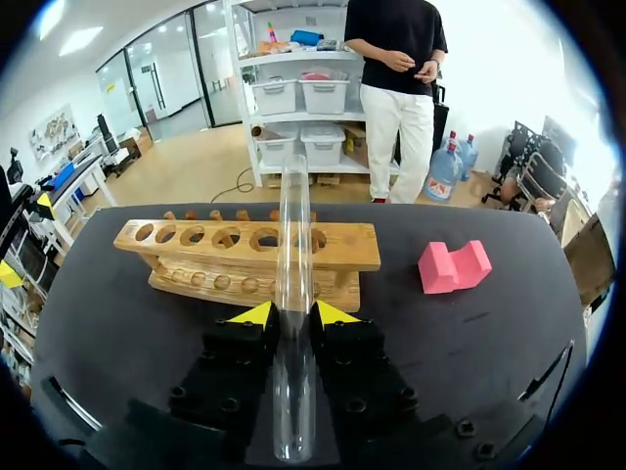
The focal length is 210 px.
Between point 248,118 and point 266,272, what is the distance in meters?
1.308

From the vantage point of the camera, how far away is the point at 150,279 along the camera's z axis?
7.70 inches

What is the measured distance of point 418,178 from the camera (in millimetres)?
998

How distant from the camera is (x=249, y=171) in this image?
1805mm

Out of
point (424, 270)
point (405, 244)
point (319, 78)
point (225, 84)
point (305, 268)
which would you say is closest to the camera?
point (305, 268)

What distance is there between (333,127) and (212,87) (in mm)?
2451

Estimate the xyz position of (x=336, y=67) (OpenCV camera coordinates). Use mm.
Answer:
(238, -1067, 1045)

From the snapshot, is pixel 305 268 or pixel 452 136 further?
pixel 452 136

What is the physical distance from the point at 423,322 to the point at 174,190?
7.067 ft

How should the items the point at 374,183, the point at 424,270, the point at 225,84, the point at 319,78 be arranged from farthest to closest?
the point at 225,84 → the point at 374,183 → the point at 319,78 → the point at 424,270

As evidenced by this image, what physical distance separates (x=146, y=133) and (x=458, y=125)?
4580mm

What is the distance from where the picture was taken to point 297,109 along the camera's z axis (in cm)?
119.8

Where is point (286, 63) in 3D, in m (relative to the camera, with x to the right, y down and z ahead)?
(-0.115, -1.282, 1.223)

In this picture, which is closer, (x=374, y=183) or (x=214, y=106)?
(x=374, y=183)

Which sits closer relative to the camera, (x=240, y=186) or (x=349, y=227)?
(x=349, y=227)

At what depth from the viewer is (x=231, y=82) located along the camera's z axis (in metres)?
2.438

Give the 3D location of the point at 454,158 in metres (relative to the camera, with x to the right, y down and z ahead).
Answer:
(1.066, -0.490, 1.086)

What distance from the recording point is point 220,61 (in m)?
2.112

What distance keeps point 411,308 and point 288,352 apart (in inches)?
5.67

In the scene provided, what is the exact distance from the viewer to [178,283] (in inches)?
7.55

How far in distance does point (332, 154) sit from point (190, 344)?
1416 millimetres

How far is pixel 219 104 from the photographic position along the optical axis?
2721mm

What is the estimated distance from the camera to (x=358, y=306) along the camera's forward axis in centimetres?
17.0
